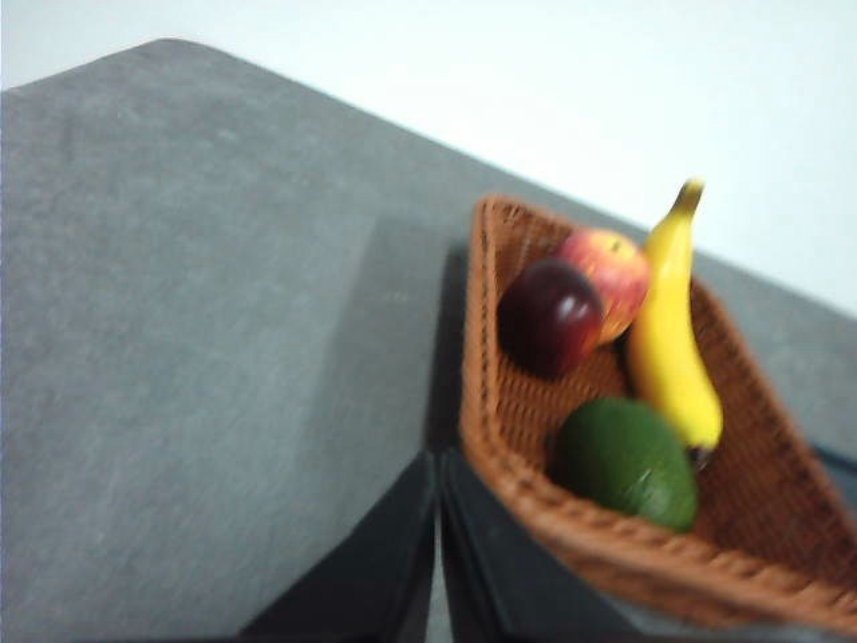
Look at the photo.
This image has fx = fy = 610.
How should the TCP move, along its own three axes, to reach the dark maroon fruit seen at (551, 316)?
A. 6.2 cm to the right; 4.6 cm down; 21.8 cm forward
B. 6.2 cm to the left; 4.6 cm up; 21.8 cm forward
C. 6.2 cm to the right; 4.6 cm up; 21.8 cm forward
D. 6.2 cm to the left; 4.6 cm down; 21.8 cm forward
A.
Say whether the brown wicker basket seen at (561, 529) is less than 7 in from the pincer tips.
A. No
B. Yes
B.
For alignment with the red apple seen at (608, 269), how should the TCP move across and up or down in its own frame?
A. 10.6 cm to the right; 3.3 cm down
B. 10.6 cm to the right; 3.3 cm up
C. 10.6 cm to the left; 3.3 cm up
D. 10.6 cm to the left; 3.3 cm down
A.
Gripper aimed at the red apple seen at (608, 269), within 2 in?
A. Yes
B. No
B.
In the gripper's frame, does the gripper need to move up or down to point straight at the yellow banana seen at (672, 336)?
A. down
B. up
A.
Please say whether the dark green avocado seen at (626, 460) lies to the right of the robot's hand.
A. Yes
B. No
A.
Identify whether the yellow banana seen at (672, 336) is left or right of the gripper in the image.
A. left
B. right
B.
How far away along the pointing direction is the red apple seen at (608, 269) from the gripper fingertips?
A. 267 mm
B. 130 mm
A.
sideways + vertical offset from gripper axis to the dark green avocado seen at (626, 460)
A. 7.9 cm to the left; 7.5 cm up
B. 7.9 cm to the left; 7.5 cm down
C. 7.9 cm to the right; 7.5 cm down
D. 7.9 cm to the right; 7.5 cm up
C.
